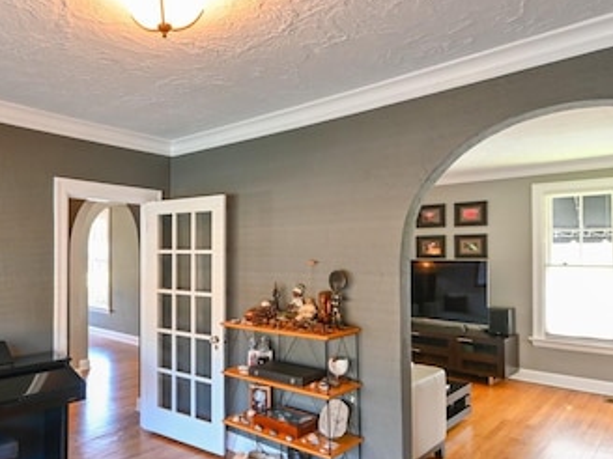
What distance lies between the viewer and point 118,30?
1936 mm

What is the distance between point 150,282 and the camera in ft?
12.2

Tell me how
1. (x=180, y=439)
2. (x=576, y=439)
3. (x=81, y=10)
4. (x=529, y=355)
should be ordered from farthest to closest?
(x=529, y=355), (x=576, y=439), (x=180, y=439), (x=81, y=10)

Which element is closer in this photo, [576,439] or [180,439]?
[180,439]

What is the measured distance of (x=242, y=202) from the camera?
139 inches

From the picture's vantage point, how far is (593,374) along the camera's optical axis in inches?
233

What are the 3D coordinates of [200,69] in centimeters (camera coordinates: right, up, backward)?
(-59, 86, -245)

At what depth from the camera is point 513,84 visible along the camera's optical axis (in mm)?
2636

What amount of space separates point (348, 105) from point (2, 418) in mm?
2716

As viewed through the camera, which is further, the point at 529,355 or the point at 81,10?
the point at 529,355

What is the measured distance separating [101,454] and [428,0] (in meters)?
3.46

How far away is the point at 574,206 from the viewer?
6245mm

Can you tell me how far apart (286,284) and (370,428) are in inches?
40.9

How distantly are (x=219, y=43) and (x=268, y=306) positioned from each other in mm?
1718

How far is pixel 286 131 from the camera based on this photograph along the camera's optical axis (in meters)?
3.34

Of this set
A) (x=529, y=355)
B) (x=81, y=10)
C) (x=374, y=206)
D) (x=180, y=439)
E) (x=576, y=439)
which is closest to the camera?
(x=81, y=10)

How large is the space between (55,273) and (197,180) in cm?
140

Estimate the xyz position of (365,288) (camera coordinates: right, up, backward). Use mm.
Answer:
(310, -365, -2990)

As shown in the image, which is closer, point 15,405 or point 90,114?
point 15,405

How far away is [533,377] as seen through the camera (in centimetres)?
618

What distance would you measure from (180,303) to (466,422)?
2.87m

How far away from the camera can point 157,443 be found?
349 centimetres

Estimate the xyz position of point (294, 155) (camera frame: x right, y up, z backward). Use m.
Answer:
(-0.13, 0.51, -3.30)
